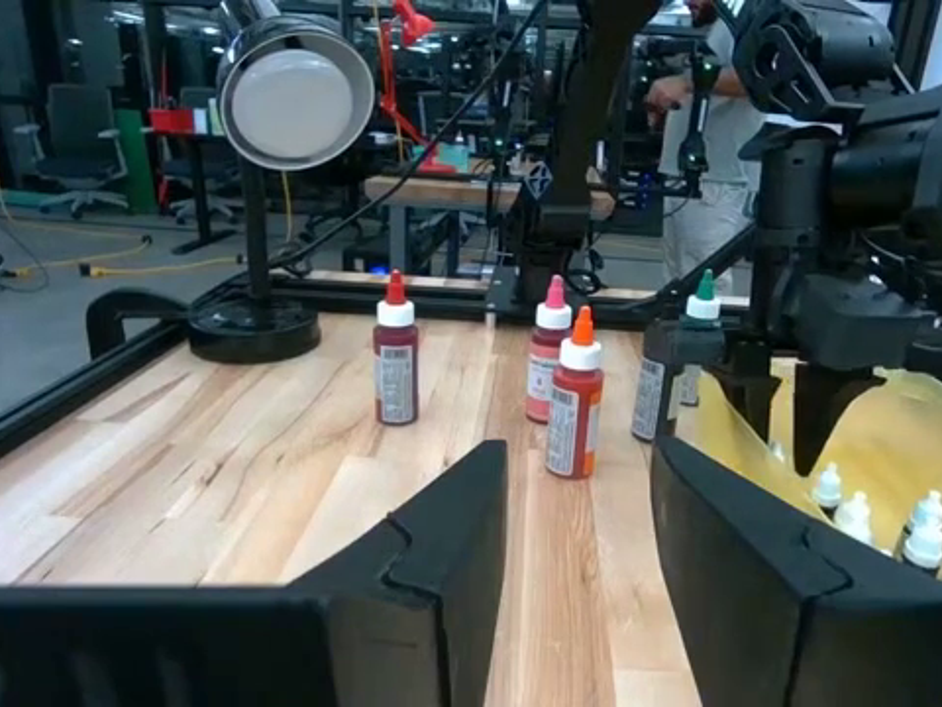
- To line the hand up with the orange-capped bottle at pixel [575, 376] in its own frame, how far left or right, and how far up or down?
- right 2.1 cm; down 9.9 cm
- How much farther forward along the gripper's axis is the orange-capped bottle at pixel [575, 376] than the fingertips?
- about 29.7 cm
